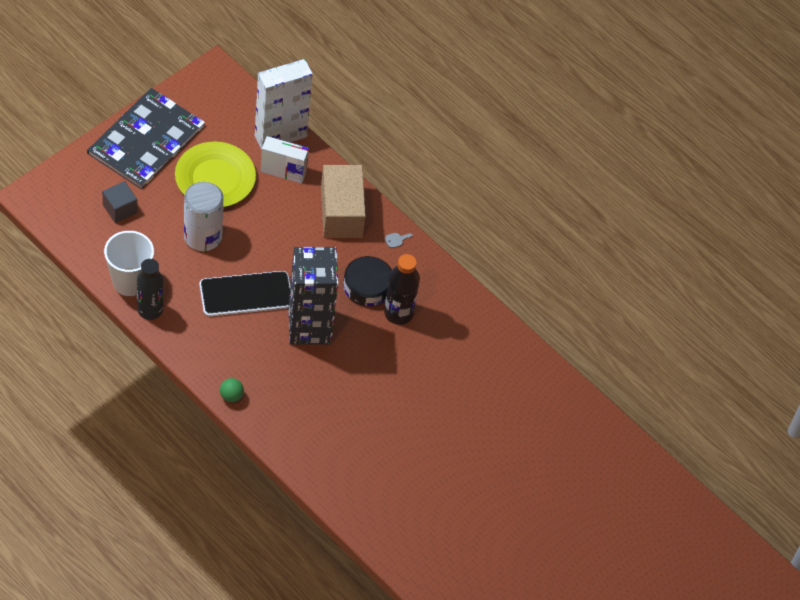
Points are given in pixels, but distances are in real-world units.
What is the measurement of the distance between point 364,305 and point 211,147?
0.415m

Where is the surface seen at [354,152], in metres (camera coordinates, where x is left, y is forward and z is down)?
(0.100, 4.998, -0.323)

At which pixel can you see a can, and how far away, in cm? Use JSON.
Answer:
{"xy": [203, 216], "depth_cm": 384.4}

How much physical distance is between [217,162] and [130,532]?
0.840 metres

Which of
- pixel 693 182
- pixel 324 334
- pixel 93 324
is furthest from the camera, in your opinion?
pixel 693 182

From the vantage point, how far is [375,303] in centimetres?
389.8

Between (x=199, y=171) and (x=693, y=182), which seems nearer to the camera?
(x=199, y=171)

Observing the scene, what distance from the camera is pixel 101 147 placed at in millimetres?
4020

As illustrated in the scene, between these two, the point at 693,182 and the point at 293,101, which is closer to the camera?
the point at 293,101

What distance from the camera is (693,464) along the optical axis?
465.2 cm

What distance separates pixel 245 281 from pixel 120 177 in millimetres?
309

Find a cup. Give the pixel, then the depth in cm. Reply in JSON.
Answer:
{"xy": [127, 259], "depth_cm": 388.3}

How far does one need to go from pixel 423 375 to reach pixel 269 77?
1.897 ft

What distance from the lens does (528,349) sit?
3889 millimetres

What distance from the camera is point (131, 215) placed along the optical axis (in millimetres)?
3961

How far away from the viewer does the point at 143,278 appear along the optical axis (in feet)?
12.350

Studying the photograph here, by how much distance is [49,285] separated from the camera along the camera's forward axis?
4746mm

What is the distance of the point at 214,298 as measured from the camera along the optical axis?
3.879m

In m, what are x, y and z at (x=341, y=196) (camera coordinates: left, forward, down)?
(0.101, 3.942, -0.179)
